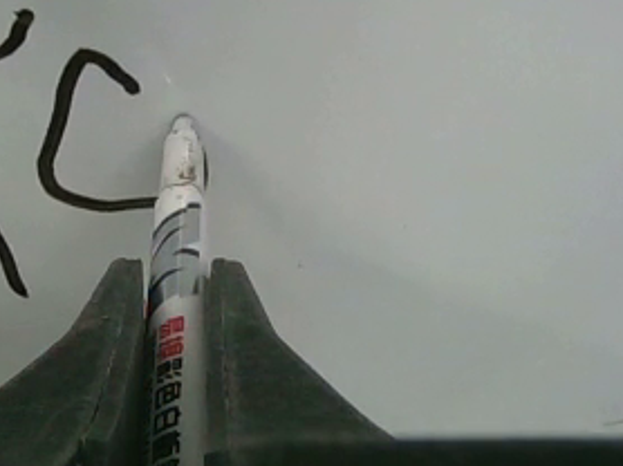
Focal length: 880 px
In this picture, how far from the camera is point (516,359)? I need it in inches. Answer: Point (516,359) sits about 10.0 in away.
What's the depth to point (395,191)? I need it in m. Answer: Around 0.209 m.
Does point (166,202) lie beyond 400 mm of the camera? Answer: Nope
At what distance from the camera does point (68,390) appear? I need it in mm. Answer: Depth: 90 mm.
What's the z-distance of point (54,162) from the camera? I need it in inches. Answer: That's 7.1 in.
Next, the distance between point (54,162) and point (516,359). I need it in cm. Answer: I'd say 14.1 cm.
